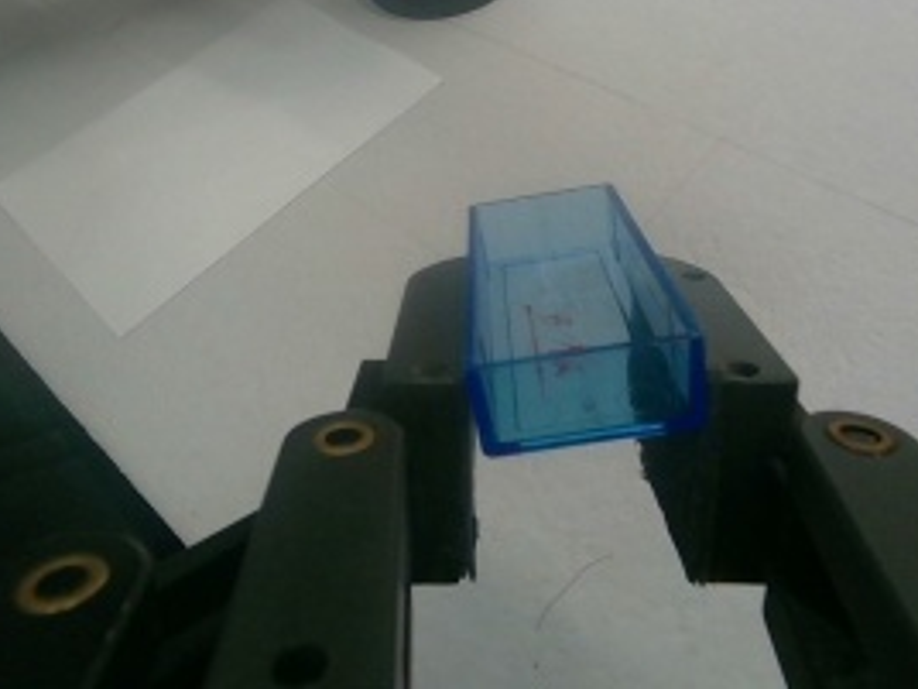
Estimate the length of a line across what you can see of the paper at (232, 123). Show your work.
Physical span ≈ 14.5 cm
Endpoints: (56, 264), (349, 31)
Span in pixels = √((349 − 56)² + (264 − 31)²) = 374 px
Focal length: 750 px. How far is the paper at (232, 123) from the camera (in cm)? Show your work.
Depth = focal length × physical span / span in pixels = 750 × 14.5 / 374 = 29.1 cm
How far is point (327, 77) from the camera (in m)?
0.30
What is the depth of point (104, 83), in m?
0.32
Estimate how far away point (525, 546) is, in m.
0.18
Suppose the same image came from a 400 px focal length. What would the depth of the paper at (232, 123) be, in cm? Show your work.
Depth = focal length × physical span / span in pixels = 400 × 14.5 / 374 = 15.5 cm
